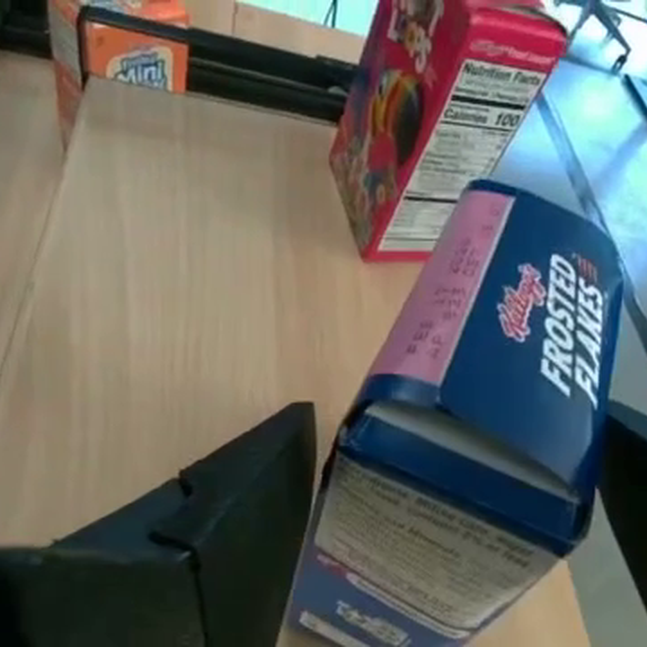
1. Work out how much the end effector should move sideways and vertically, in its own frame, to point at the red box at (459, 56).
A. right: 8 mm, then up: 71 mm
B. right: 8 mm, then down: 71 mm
A
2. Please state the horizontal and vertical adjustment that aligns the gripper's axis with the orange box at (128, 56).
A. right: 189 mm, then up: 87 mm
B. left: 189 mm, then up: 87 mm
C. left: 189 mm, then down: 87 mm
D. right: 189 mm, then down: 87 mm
B
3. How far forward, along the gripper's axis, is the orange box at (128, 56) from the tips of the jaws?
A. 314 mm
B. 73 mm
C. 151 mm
A
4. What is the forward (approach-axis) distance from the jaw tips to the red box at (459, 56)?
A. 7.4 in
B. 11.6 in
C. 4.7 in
C
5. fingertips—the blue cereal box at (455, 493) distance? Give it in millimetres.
23 mm
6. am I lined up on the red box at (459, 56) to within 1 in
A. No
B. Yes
A
